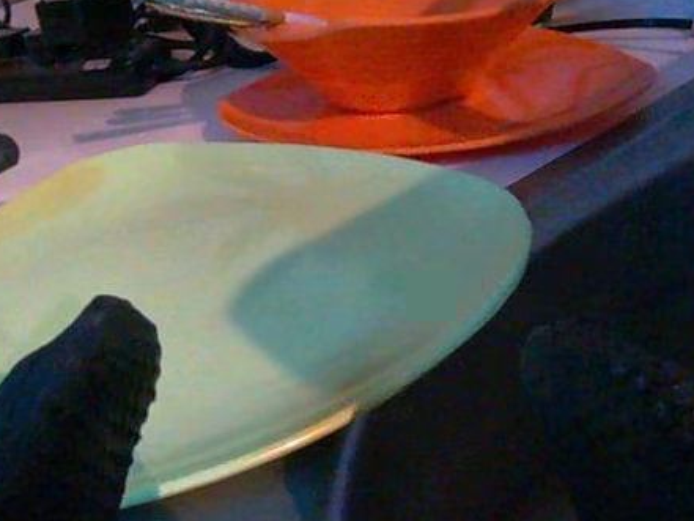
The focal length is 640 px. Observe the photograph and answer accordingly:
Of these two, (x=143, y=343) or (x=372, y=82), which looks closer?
(x=143, y=343)

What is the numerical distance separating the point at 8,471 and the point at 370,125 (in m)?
0.300

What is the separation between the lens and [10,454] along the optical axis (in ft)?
0.199

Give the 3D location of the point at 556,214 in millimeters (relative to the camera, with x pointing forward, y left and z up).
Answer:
(256, -83, 18)

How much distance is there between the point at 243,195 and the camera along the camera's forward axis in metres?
0.264

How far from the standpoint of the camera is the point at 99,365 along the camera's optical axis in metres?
0.078

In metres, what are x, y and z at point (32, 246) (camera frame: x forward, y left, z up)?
(0.246, 0.128, 0.006)

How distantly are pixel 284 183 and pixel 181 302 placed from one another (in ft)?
0.288

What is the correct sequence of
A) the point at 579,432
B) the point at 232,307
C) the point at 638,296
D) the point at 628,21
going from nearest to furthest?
the point at 579,432 < the point at 232,307 < the point at 638,296 < the point at 628,21

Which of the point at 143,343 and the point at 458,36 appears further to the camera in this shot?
the point at 458,36

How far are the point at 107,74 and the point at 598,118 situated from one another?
35.6 centimetres

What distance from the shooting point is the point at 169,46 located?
517 millimetres

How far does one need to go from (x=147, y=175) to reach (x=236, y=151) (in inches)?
1.70

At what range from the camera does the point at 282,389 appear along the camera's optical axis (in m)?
0.161

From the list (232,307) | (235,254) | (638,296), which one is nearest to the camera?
(232,307)

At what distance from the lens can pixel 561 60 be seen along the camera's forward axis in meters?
0.366

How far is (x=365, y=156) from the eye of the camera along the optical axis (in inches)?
10.33

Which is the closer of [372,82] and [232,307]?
[232,307]

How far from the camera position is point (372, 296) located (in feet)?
0.601

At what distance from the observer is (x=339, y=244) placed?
0.707 feet

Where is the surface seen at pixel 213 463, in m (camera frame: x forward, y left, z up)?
(0.135, 0.030, -0.045)

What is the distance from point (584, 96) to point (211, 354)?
0.241 meters

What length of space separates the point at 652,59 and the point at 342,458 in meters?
0.341
